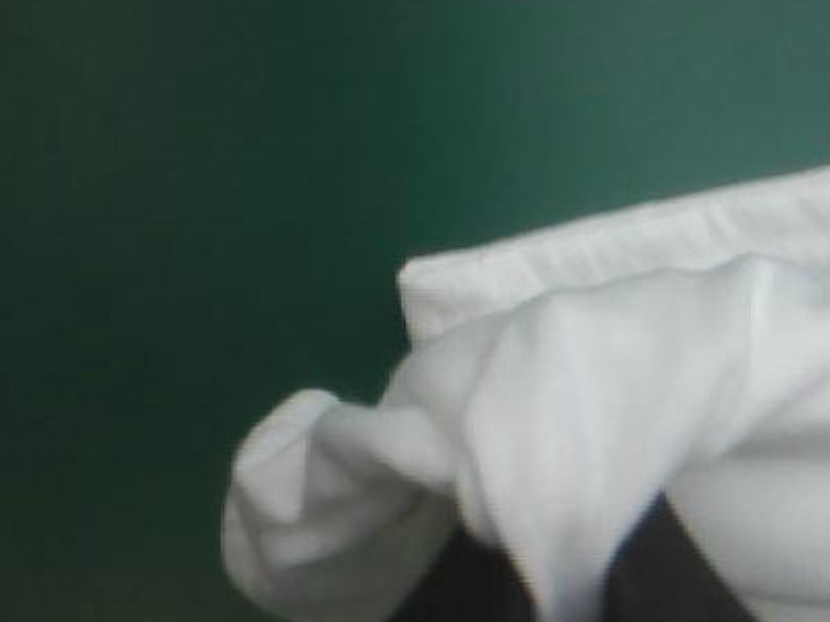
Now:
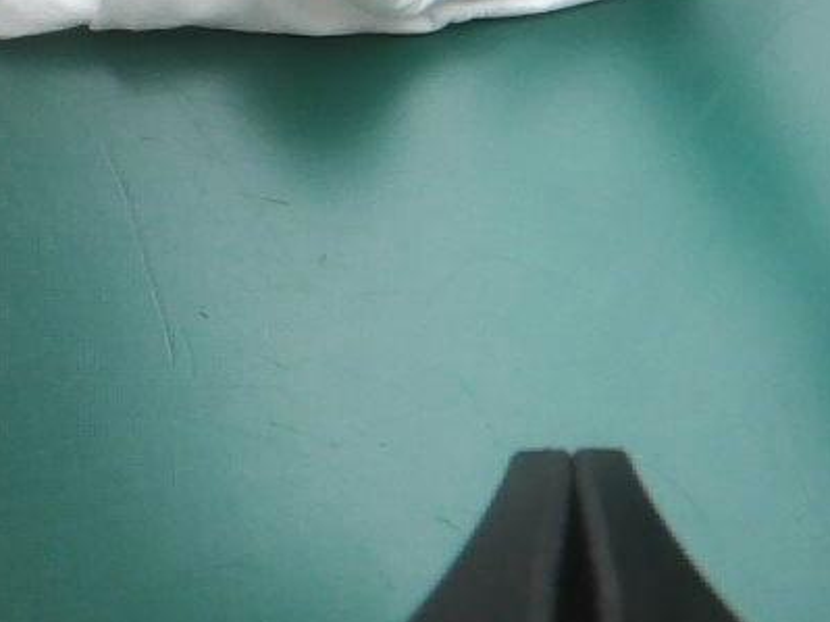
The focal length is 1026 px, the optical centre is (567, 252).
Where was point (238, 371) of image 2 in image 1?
out of view
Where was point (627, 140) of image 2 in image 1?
out of view
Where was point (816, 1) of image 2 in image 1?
out of view
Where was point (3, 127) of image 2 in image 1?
out of view
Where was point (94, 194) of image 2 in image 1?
out of view
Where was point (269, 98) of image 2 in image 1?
out of view
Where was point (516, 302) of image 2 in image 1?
out of view
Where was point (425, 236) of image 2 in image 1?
out of view
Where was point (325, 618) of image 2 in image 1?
out of view
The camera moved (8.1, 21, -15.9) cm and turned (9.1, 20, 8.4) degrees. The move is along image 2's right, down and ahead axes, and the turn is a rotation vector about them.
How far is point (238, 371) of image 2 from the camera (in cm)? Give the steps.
Same point in image 1: out of view, so can't triangulate
Depth by eye ≈ 32.6 cm
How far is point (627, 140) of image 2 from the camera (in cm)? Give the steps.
Same point in image 1: out of view, so can't triangulate
Depth by eye ≈ 38.7 cm
